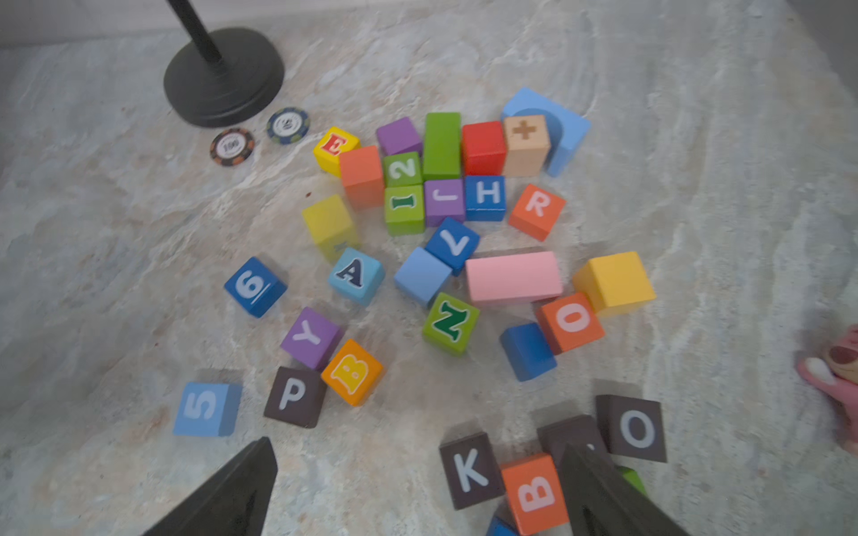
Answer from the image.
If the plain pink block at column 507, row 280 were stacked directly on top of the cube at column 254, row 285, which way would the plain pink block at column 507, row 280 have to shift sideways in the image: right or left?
Left

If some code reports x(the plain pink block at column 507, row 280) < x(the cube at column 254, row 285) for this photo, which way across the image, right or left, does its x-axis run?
Left

